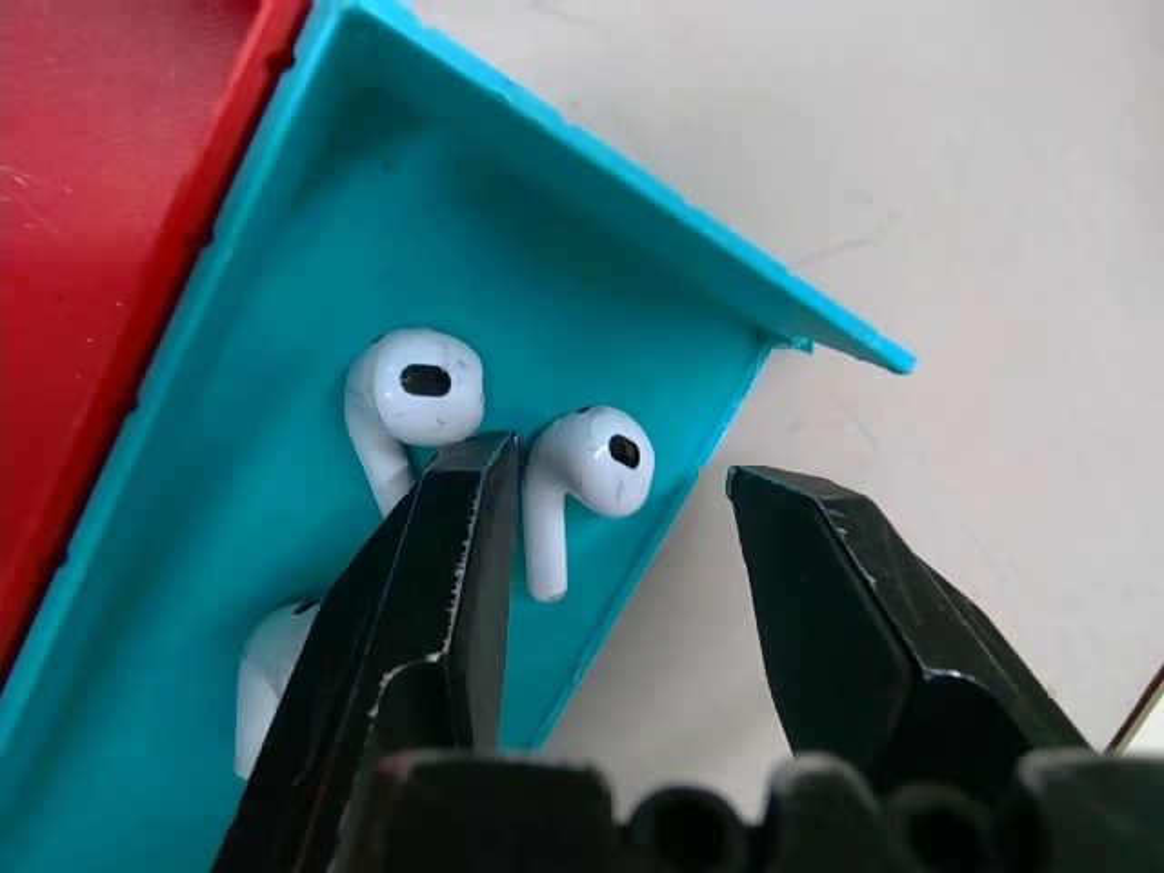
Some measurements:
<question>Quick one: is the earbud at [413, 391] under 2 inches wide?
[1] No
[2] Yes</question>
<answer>[2]</answer>
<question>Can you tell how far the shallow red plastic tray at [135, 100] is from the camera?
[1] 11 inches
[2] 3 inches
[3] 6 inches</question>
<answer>[2]</answer>
